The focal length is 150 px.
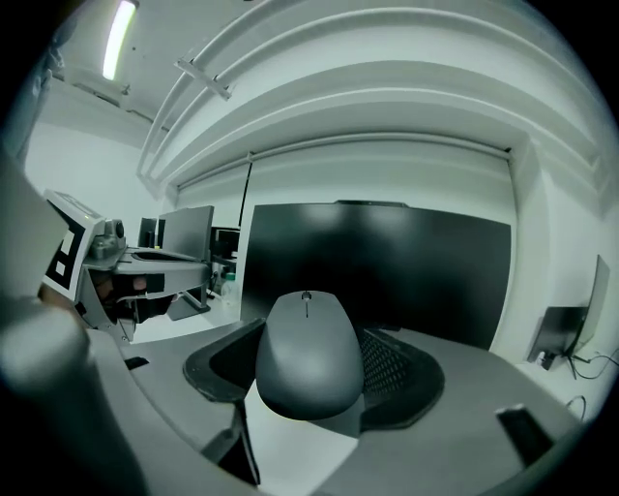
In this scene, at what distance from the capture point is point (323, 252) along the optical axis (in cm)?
25.5

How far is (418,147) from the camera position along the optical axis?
56.2 centimetres

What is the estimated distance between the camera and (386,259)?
0.211m

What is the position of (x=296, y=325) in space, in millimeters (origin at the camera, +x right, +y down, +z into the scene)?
(-8, 45, 80)

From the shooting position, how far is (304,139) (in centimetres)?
79.4

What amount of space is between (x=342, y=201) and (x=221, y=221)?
3.974 feet

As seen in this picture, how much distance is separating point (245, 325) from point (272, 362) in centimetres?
2.6

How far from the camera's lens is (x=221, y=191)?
1151 mm

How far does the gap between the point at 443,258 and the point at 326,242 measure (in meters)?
0.191

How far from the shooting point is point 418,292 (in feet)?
0.613

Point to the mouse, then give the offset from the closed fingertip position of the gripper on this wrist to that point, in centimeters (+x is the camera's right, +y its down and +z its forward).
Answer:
[310,354], offset (0.7, -0.2, -4.4)

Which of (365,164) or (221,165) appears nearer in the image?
(365,164)

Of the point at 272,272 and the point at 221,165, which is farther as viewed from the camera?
the point at 221,165

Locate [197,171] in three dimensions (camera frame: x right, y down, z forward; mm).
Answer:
(-1219, -830, 1236)

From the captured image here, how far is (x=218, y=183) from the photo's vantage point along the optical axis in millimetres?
1188

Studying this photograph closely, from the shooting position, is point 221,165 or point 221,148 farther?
point 221,165

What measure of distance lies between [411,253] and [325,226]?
14.8cm

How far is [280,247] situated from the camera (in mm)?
294
